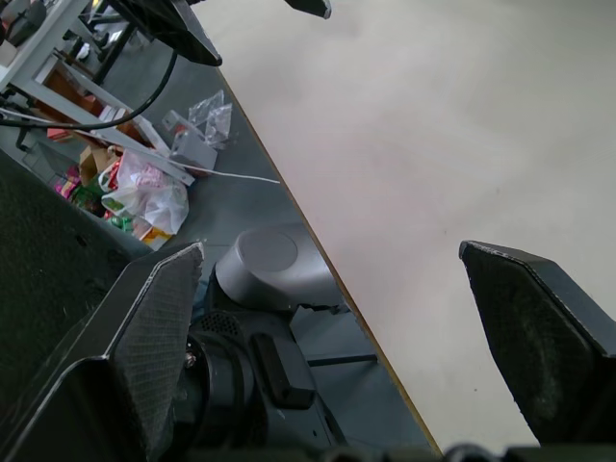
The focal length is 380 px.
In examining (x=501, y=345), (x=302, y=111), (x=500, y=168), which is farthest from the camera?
(x=302, y=111)

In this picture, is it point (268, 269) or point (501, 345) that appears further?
point (268, 269)

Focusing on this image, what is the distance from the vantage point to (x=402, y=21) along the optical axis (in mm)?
232

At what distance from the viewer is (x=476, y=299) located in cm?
9.9

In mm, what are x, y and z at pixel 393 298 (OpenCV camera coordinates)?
(36, 29, 157)

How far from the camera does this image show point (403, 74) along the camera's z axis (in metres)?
0.211

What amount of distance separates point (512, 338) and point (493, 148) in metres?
0.105

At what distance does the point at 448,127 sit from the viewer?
0.581ft

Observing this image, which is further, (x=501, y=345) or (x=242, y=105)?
(x=242, y=105)

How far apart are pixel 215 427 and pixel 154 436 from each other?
7.50 inches

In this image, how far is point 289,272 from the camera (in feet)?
1.221

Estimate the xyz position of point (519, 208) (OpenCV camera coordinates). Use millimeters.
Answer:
(81, -8, 142)

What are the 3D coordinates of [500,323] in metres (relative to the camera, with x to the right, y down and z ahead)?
(0.044, 0.022, 0.084)

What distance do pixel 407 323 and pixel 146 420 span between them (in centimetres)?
10.7

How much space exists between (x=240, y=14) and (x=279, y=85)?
0.143m

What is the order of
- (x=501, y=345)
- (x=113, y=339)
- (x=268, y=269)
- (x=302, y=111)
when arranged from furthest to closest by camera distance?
(x=268, y=269) > (x=302, y=111) > (x=501, y=345) > (x=113, y=339)

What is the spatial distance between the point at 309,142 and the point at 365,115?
0.038m

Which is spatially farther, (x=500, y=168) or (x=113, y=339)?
(x=500, y=168)

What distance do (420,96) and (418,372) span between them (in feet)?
0.449

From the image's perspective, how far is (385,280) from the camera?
163 mm

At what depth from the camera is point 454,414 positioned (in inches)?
4.94

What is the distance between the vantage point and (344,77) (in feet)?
0.785

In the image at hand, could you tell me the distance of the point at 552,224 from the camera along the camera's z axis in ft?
0.436
